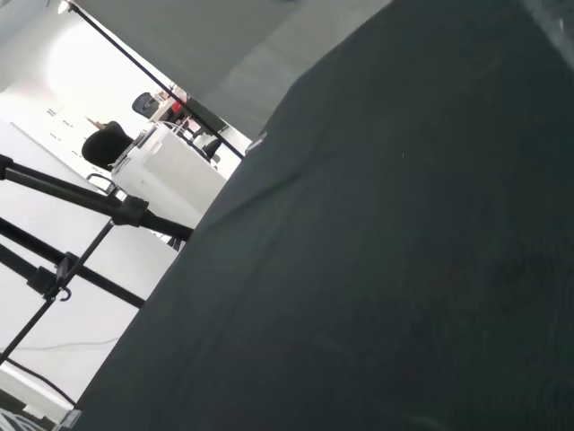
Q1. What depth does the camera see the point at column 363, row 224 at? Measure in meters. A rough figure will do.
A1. 0.35m

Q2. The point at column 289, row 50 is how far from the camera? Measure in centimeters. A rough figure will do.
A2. 215cm

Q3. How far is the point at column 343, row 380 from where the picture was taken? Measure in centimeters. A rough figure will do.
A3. 26cm

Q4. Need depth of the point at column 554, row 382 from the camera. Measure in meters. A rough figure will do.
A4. 0.18m

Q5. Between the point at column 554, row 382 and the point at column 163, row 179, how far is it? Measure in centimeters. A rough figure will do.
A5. 259cm

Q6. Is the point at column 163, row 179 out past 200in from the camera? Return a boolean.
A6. false

